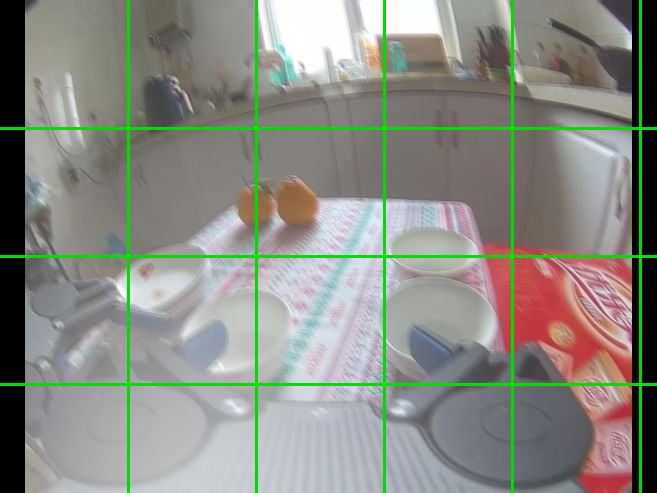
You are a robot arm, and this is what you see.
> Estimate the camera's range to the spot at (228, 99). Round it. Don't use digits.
One hundred fifty-one centimetres.
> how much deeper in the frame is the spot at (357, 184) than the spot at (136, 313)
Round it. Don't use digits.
Ninety-seven centimetres.
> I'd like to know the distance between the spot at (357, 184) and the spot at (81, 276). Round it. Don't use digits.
One hundred seventy-three centimetres.
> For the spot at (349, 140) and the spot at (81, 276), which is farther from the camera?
The spot at (81, 276).
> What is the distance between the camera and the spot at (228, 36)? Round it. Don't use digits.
One hundred twenty-nine centimetres.
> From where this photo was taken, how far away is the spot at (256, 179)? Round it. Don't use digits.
One hundred twenty-seven centimetres.
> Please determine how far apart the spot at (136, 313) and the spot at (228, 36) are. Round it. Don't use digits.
One hundred eighty-six centimetres.
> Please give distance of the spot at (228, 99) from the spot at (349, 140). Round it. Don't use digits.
Ninety-nine centimetres.
